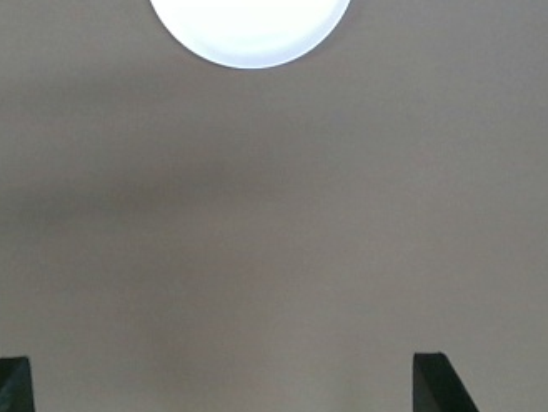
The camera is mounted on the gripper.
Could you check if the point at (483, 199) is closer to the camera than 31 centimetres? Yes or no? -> No.
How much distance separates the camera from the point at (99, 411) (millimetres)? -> About 705 millimetres from the camera.
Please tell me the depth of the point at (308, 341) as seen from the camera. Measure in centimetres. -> Somewhere near 67.2 centimetres.
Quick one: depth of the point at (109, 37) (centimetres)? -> Estimated at 56.6 centimetres.
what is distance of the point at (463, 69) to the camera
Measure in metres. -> Approximately 0.572 metres.
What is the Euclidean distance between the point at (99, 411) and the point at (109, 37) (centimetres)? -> That's roughly 39.4 centimetres.
